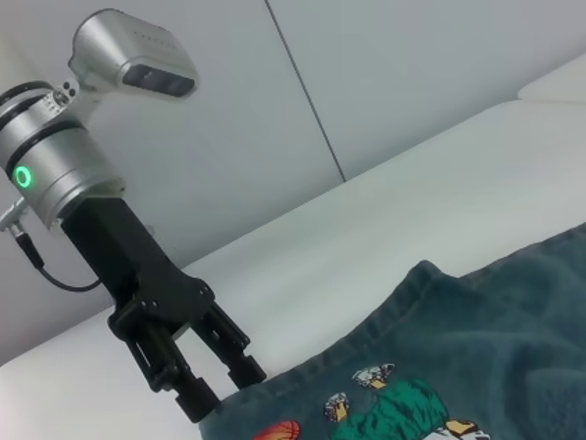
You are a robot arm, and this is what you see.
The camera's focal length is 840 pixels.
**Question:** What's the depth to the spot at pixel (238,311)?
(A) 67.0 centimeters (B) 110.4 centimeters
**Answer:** (A)

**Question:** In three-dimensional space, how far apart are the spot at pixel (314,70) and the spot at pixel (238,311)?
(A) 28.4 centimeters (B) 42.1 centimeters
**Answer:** (A)

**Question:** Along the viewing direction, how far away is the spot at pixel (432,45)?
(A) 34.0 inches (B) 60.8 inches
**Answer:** (A)

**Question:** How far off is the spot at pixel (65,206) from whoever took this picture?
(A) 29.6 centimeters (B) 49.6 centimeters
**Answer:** (B)

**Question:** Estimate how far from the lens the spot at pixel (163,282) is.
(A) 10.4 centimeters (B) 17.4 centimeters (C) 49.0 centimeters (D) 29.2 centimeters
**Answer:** (C)

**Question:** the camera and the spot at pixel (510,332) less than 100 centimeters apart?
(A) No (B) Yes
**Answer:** (B)

